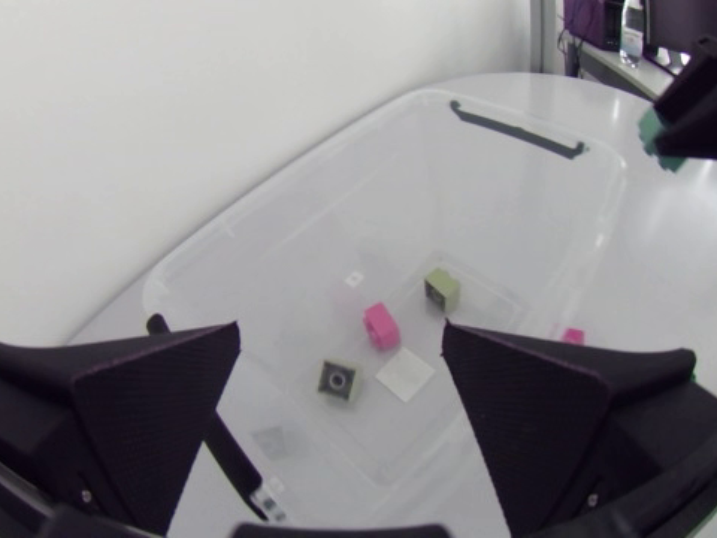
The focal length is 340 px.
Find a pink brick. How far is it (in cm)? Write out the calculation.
Position in the image: (378, 323)
Opposite edges: (370, 306), (392, 349)
Span in the image = sqrt((392 - 370)^2 + (349 - 306)^2) = 48 px
Physical span ≈ 4.5 cm
Depth = focal length * physical span / span in the image = 340 * 4.5 / 48 = 31.9 cm
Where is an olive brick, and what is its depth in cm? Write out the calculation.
Position in the image: (441, 289)
Opposite edges: (427, 274), (457, 304)
Span in the image = sqrt((457 - 427)^2 + (304 - 274)^2) = 42 px
Physical span ≈ 4.1 cm
Depth = focal length * physical span / span in the image = 340 * 4.1 / 42 = 33.2 cm
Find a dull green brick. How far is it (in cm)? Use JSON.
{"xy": [338, 380], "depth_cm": 27.7}
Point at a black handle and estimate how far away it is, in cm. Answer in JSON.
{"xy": [514, 130], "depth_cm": 23.5}
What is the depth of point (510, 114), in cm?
23.1
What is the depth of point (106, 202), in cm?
38.7
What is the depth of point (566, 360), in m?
0.050
